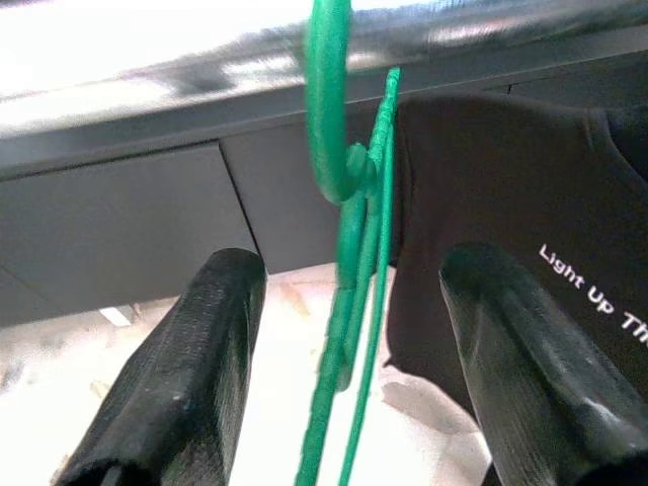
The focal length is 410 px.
**the depth at the spot at (299, 297)?
1: 78.8in
2: 154.6in
3: 40.2in**
3

**the depth at the spot at (508, 338)?
1: 2.7in
2: 8.5in
3: 4.8in
4: 1.5in**
1

**Is the spot at (565, 354) farther from the camera than the spot at (39, 395)?
1: Yes
2: No**
2

**Along the viewing direction, how far away is the spot at (170, 160)?
1: 20.3in
2: 11.8in**
1

